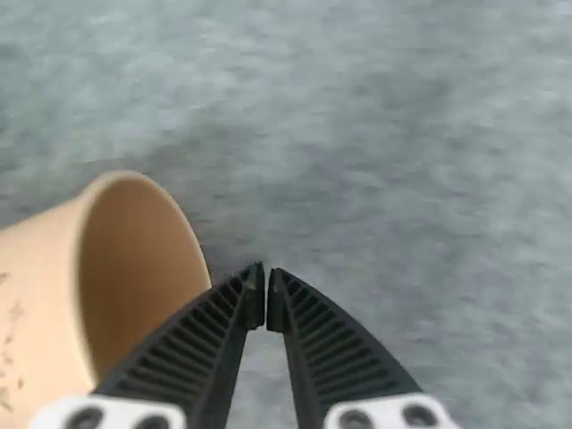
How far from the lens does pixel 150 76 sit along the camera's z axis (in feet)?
0.520

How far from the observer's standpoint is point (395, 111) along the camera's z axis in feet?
0.513

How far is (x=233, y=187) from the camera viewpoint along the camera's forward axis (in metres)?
0.156

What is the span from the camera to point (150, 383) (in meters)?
0.082

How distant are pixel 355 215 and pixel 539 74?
0.090 meters

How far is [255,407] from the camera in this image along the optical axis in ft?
0.498

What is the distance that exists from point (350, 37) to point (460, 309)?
0.113 metres

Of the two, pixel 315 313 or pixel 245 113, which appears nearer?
pixel 315 313

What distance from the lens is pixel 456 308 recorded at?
0.501 ft

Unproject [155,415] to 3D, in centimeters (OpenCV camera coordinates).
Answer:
(-2.5, 3.6, 7.2)

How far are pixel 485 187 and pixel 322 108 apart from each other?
0.070 metres

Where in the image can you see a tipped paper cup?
(80,285)

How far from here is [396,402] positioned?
2.95 inches

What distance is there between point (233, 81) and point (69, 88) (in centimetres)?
6.5

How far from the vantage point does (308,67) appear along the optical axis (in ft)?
0.518

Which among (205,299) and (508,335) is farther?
(508,335)

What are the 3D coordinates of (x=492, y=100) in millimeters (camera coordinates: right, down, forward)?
(76, -44, 156)
